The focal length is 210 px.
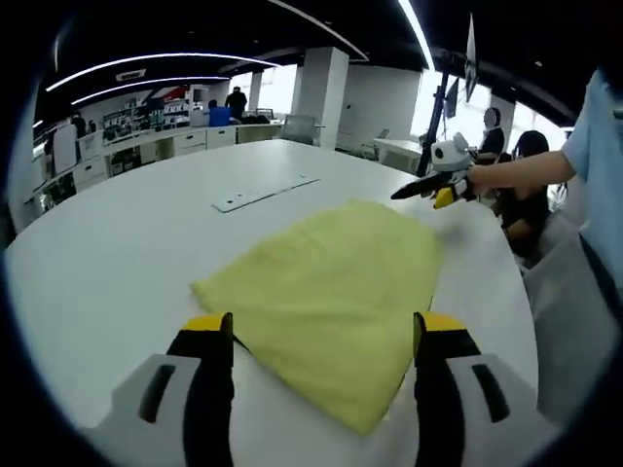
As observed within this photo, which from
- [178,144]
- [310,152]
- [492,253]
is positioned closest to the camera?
[492,253]

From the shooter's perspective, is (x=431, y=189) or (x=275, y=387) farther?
(x=431, y=189)

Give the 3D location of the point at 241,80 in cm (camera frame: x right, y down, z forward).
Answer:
(-256.7, -484.1, 499.7)

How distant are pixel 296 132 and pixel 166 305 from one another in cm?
292.6

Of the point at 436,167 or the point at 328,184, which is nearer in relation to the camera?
the point at 436,167

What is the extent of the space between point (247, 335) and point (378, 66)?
542.4 centimetres

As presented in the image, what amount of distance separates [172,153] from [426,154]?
2271mm

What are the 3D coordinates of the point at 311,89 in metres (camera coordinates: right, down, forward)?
(-0.209, -2.947, 3.618)

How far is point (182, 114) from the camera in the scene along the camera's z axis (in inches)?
166.77

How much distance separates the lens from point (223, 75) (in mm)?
4926

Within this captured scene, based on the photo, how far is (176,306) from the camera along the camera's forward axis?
17.2 centimetres

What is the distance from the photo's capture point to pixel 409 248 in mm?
318

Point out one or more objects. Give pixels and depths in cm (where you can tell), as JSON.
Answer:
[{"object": "white table", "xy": [106, 262]}, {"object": "folded yellow garment", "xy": [335, 292], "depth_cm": 22.5}]

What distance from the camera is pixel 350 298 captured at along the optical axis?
22.0 centimetres

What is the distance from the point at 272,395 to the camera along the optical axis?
0.121 meters

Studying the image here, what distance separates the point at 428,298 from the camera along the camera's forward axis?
22.7 cm

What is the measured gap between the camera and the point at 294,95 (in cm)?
438.1

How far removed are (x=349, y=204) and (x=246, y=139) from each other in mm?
2551
